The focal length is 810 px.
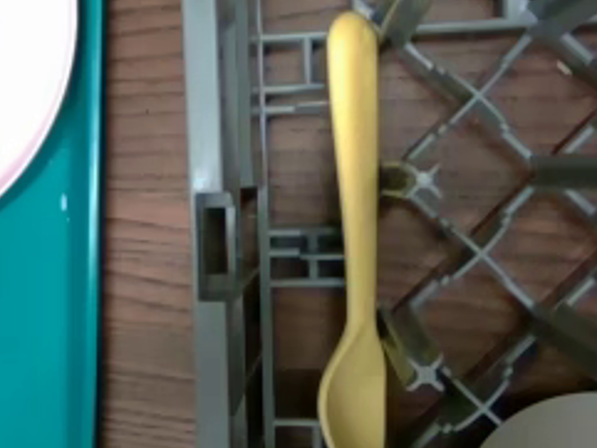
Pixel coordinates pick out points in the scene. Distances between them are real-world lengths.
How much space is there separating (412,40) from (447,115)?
0.030 m

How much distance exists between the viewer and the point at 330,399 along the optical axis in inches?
10.21

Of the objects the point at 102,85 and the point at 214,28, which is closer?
the point at 214,28

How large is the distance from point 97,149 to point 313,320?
105 mm

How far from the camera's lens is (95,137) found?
0.302 meters

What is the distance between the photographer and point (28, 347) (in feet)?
1.046

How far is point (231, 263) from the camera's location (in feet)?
0.746

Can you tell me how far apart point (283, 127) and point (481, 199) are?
0.251 feet

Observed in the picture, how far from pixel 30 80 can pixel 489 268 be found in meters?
0.189

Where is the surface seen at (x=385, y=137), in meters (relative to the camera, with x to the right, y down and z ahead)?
(0.030, -0.032, 0.306)

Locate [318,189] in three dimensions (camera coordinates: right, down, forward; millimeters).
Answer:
(6, -13, 308)

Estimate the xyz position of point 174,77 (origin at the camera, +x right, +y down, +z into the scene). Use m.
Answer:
(-0.049, -0.057, 0.311)

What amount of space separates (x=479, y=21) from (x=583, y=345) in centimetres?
11.5

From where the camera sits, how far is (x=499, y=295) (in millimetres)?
314

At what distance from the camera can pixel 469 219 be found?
310 mm

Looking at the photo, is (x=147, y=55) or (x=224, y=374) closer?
(x=224, y=374)

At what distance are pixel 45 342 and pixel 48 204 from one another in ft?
0.188

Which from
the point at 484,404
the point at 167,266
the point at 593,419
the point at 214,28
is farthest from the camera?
the point at 167,266

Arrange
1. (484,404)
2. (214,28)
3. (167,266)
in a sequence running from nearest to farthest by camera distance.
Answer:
1. (214,28)
2. (484,404)
3. (167,266)

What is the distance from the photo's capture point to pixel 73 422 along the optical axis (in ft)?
1.032

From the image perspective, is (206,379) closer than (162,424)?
Yes

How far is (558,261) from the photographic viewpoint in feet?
1.022

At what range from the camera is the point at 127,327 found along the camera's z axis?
0.319 meters
